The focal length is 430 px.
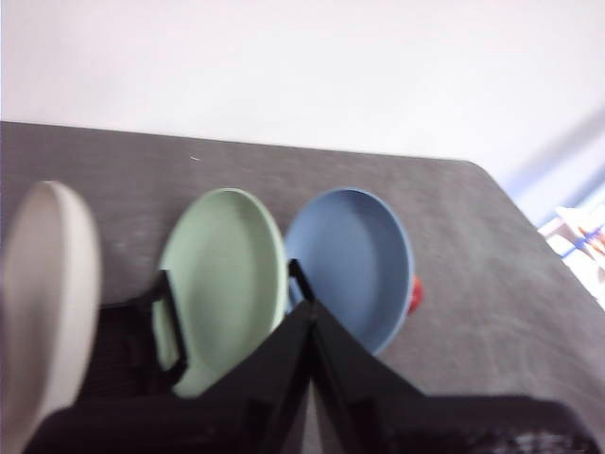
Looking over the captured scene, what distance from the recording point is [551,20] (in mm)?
823

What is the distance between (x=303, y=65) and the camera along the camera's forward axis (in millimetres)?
699

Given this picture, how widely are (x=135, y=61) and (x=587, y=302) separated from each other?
91.6 cm

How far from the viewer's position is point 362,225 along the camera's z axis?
523 mm

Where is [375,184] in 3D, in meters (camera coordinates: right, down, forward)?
(0.133, -0.086, 0.861)

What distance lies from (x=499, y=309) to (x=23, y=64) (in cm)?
79.1

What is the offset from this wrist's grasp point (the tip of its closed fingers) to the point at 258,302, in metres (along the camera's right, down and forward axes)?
(-0.046, 0.036, 0.256)

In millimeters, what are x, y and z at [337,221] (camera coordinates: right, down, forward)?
(36, -8, 540)

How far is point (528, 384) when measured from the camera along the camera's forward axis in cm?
63.8

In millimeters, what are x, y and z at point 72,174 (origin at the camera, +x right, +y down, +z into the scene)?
(-320, -72, 582)

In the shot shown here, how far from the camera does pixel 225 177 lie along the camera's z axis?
70.0 cm

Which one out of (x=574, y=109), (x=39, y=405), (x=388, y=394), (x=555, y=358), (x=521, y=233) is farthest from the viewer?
(x=574, y=109)

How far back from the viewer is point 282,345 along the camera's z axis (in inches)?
3.90

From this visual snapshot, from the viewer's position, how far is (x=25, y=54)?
54.0cm

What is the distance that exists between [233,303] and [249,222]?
0.078m

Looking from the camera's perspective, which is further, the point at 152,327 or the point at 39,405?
the point at 152,327

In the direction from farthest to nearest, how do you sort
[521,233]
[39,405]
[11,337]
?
[521,233] > [11,337] > [39,405]

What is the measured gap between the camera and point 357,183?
0.836m

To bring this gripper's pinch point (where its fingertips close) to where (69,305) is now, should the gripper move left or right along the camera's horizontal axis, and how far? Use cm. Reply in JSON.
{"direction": "left", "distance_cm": 14.5}

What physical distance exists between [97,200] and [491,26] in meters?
0.721

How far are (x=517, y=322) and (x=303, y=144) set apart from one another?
499 millimetres

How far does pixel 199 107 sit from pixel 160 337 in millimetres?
391

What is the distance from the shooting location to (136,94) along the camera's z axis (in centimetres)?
64.0

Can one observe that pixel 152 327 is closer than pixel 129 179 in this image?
Yes

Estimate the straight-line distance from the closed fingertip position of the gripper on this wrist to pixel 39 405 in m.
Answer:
0.241

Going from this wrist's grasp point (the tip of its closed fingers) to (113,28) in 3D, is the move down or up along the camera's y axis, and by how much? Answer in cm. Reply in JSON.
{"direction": "up", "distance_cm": 28.6}

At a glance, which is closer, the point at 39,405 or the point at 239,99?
the point at 39,405
